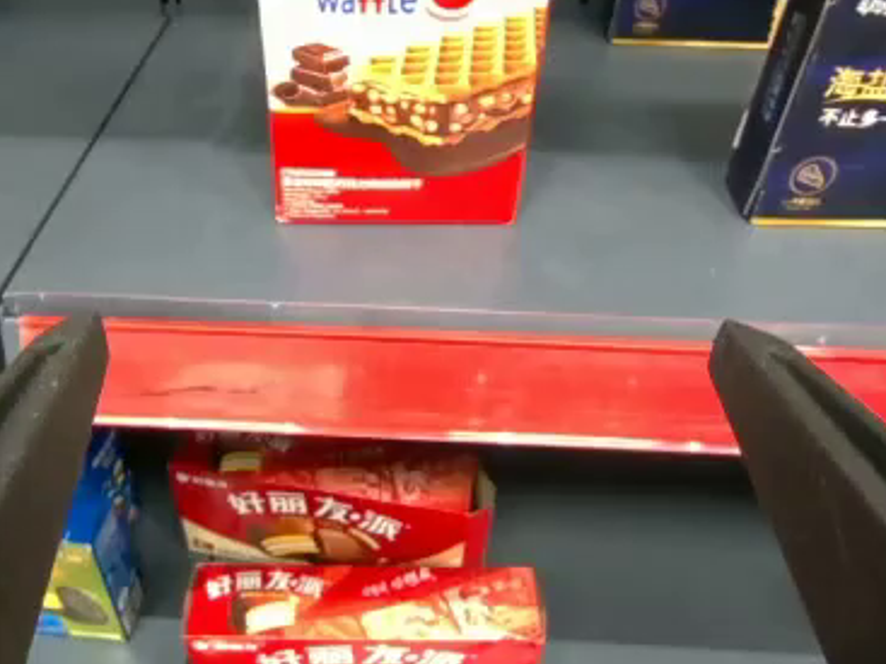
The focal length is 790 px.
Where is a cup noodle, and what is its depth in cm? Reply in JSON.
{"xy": [322, 641], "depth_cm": 50.2}
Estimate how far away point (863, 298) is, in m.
0.285
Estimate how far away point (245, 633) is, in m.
0.504
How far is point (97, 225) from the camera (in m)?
0.320
